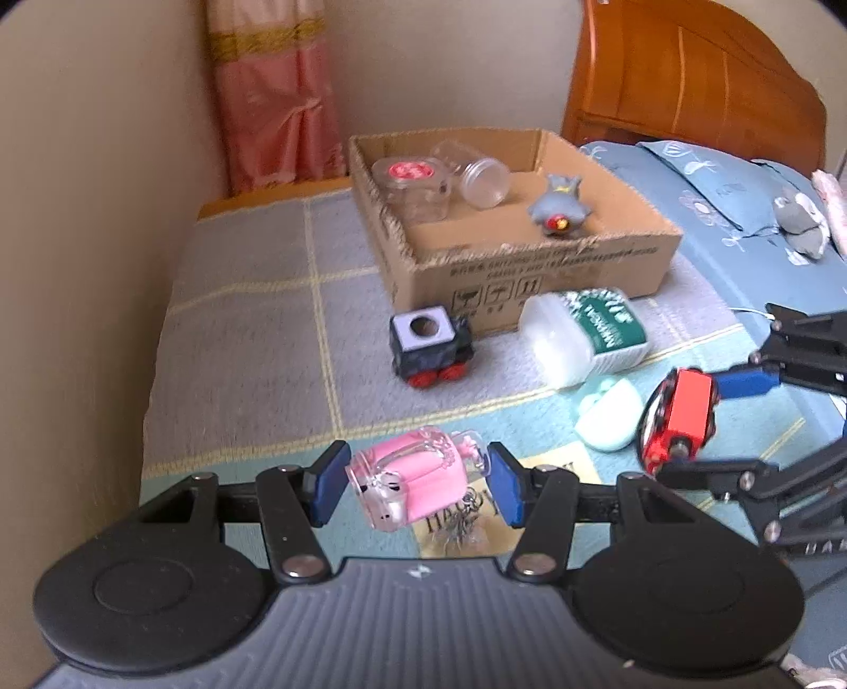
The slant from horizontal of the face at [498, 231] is 2 deg.
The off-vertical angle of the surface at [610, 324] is 89 deg.
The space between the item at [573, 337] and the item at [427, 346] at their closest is 49mm.
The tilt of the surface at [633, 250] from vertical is 2 deg.
